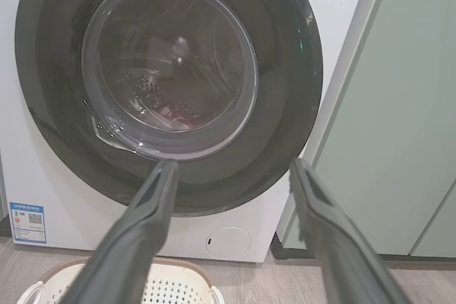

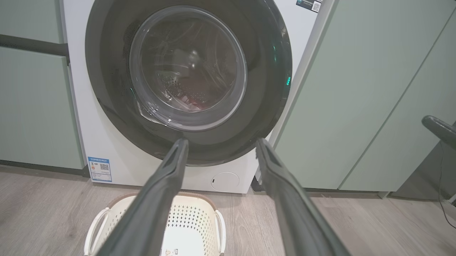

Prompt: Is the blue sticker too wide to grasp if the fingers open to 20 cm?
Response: no

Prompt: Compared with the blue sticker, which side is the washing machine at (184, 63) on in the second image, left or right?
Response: right

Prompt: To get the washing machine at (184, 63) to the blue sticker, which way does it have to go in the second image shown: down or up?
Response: down

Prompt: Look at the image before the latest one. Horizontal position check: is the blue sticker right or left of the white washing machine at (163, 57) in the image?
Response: left

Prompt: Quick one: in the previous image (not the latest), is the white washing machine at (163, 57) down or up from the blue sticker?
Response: up

